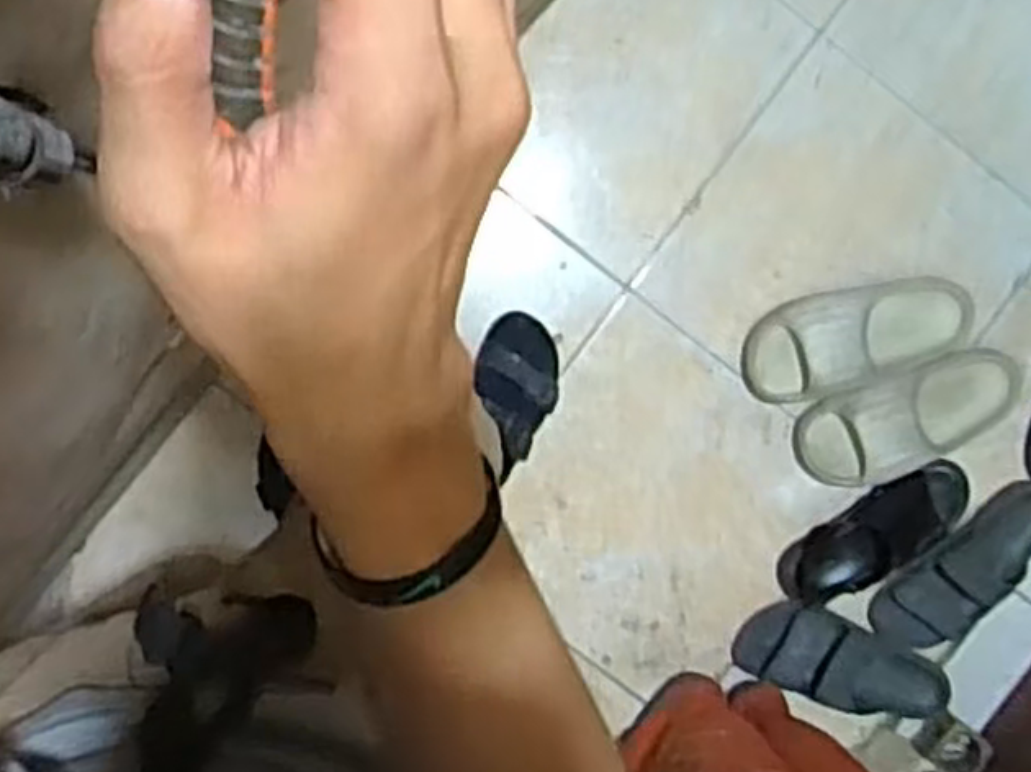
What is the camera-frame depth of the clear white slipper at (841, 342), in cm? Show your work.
Opposite edges: (741, 377), (971, 295)
Real span parallel to the image plane ≈ 30.6 cm
Span in pixels = sqrt((971 - 741)^2 + (377 - 295)^2) = 244 px
Focal length ≈ 1220 px
Depth = focal length * real span / span in pixels = 1220 * 30.6 / 244 = 153.0 cm
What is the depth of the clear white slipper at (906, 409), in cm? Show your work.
Opposite edges: (795, 462), (1021, 373)
Real span parallel to the image plane ≈ 30.6 cm
Span in pixels = sqrt((1021 - 795)^2 + (462 - 373)^2) = 243 px
Depth = focal length * real span / span in pixels = 1220 * 30.6 / 243 = 153.6 cm
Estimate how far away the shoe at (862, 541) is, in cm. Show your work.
Opposite edges: (784, 595), (966, 475)
Real span parallel to the image plane ≈ 28.0 cm
Span in pixels = sqrt((966 - 784)^2 + (595 - 475)^2) = 218 px
Depth = focal length * real span / span in pixels = 1220 * 28.0 / 218 = 156.7 cm
